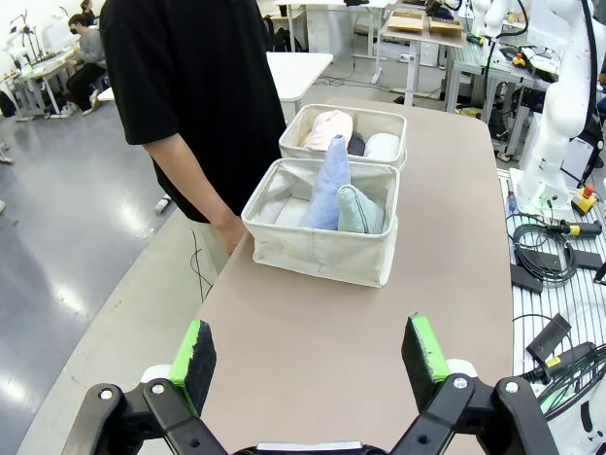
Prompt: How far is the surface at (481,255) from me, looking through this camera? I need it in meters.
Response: approximately 0.70 m

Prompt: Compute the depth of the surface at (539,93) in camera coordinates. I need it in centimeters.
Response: approximately 190 cm

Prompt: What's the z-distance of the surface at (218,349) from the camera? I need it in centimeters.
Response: approximately 59 cm

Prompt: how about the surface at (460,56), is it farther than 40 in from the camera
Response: yes

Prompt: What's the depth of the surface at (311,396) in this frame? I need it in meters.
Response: approximately 0.52 m

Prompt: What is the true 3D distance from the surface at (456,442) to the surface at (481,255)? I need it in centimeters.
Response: approximately 41 cm

